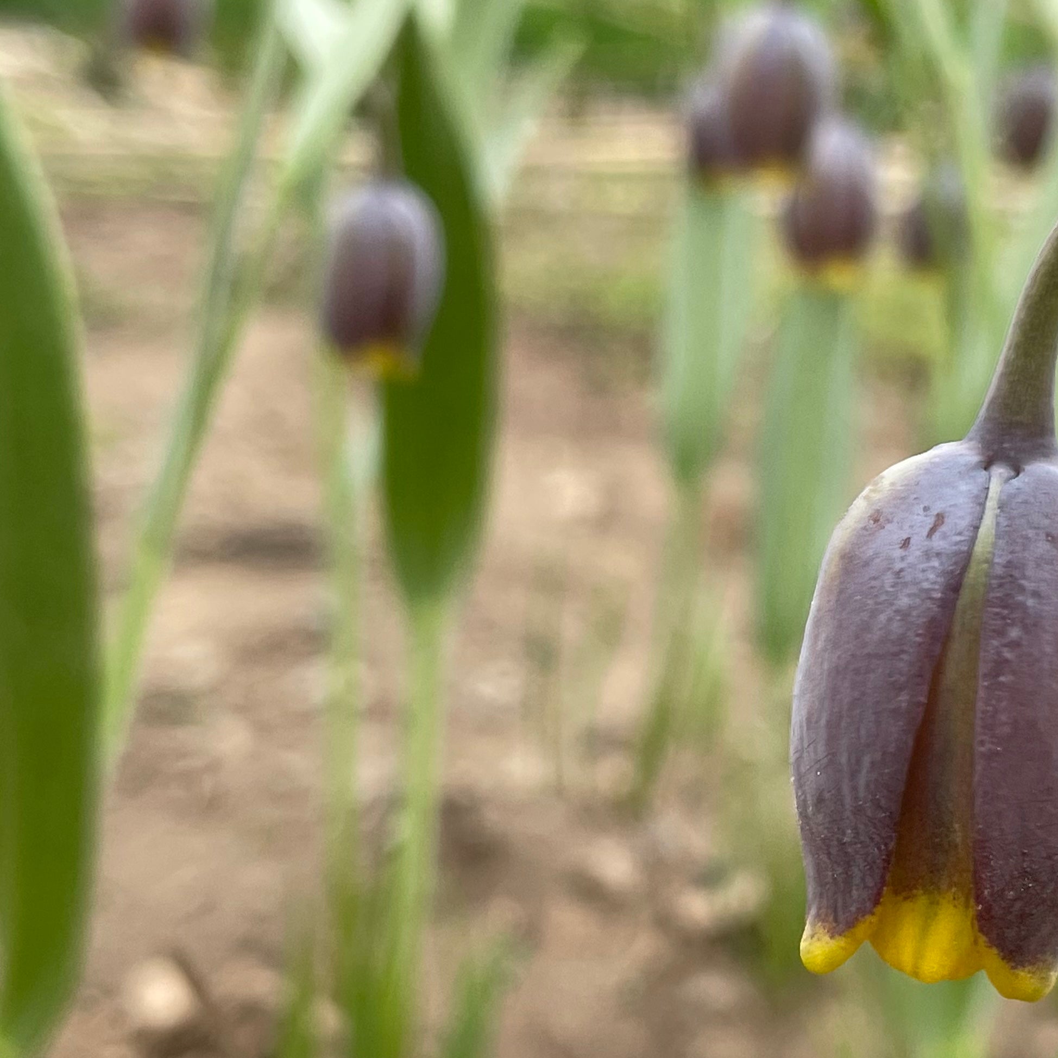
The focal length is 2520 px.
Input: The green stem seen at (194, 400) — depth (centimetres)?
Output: Around 32.2 centimetres
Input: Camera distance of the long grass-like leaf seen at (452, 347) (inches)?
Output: Around 15.2 inches
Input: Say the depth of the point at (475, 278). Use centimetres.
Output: Around 37.8 centimetres
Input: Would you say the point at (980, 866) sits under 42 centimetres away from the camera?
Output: Yep
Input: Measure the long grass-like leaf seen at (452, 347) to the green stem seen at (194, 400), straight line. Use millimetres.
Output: Around 69 millimetres
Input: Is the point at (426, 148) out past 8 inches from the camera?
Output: Yep
